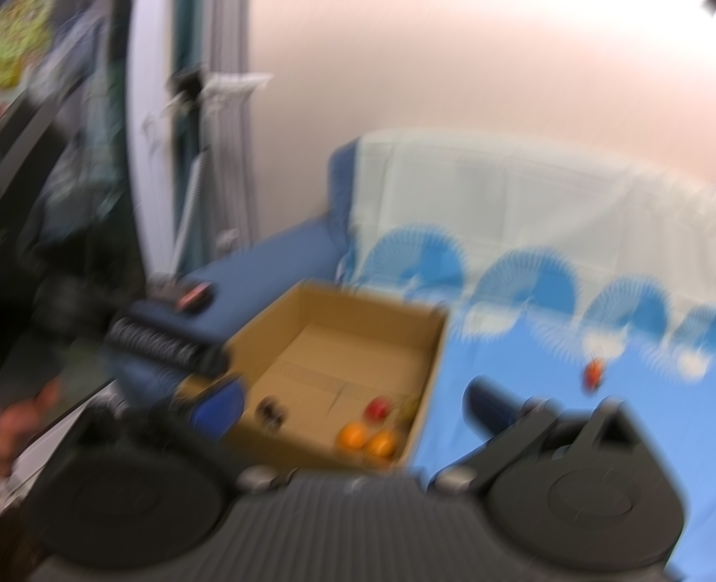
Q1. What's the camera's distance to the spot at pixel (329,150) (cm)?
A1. 103.5

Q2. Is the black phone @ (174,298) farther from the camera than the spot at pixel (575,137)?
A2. no

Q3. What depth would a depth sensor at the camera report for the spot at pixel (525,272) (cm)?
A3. 73.7

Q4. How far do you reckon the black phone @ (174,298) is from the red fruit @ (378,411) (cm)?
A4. 35.4

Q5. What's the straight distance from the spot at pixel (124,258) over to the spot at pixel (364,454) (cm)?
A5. 156.1

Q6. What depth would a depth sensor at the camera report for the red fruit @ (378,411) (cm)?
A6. 45.0

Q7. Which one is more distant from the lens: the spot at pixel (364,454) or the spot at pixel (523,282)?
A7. spot at pixel (523,282)

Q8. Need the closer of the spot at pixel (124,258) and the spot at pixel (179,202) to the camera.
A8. spot at pixel (179,202)

